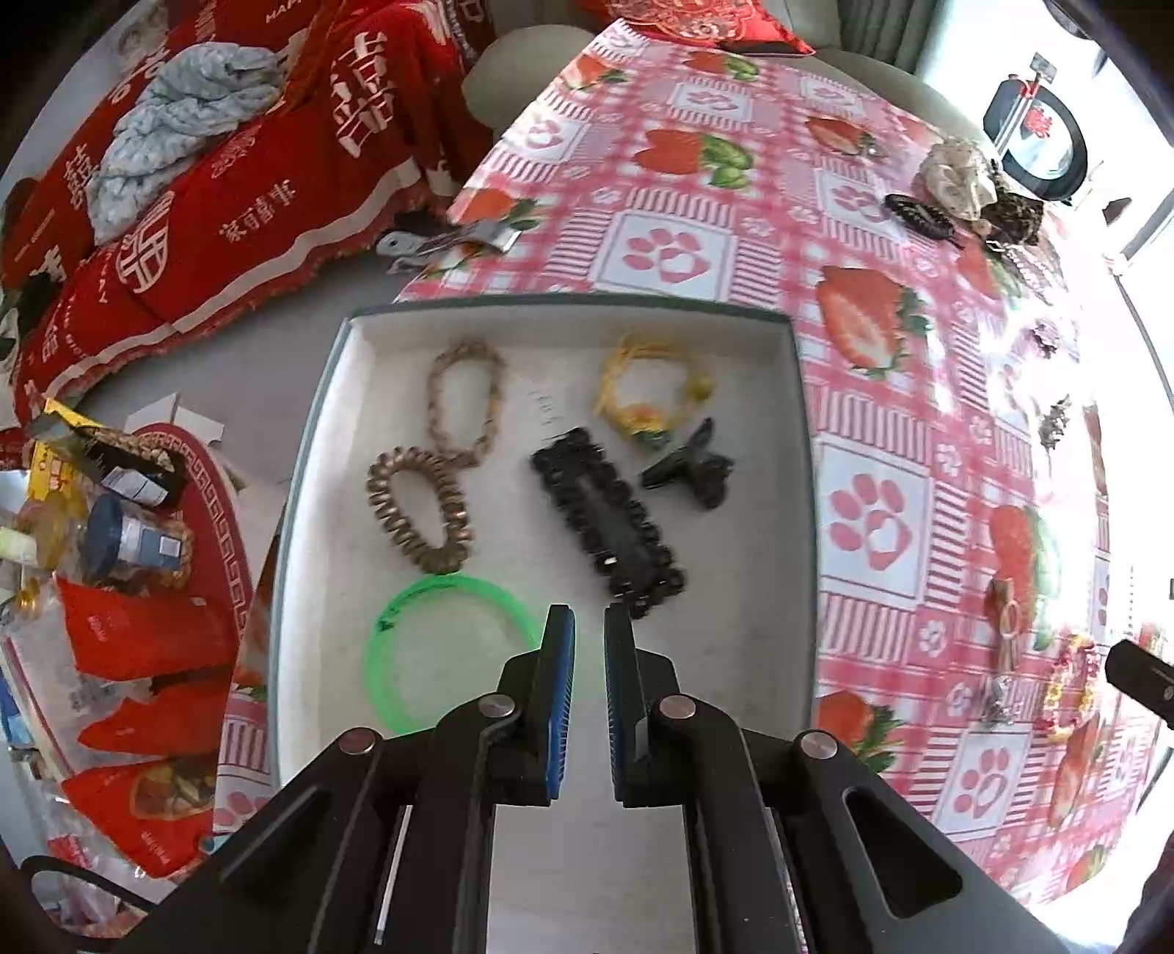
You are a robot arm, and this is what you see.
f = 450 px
How big is the black scalloped clip near <610, 514> along its longest side, in metres?
Somewhere around 0.081m.

The black scalloped clip near <610, 514> width, in metres?
Probably around 0.029m.

how far is the low red table near <216, 532> from the white tray near <800, 455> in real life
In metres, please.
0.600m or so.

the depth at the black hair clip near <919, 212>, in metres?
Somewhere near 0.225m.

For my depth test, please say which of the low red table near <216, 532> and the white tray near <800, 455> is the farther object.
The low red table, by depth.

